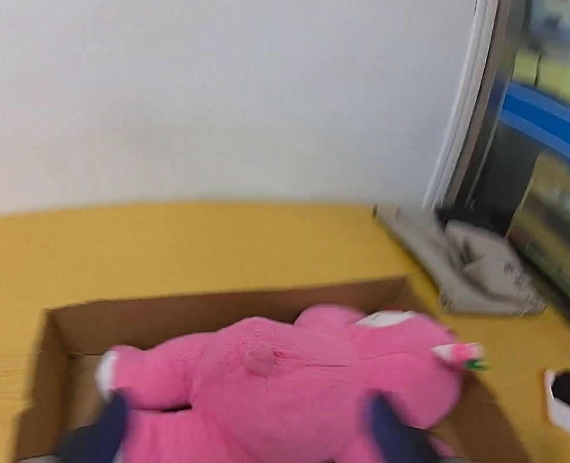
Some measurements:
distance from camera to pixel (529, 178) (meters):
0.796
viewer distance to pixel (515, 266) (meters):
0.716
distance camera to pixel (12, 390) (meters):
0.277
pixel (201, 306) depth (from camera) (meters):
0.365
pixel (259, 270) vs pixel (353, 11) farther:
pixel (353, 11)
